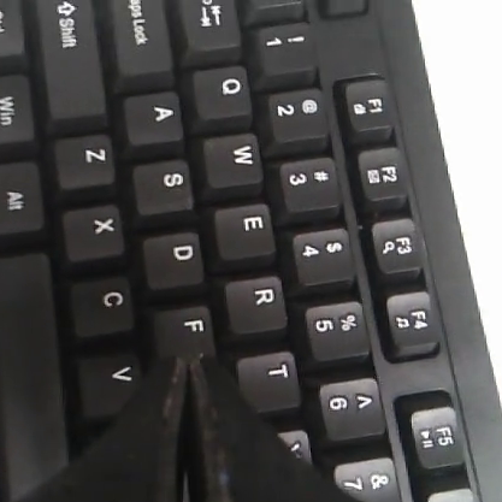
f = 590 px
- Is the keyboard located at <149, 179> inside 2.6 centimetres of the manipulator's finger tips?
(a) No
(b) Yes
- a
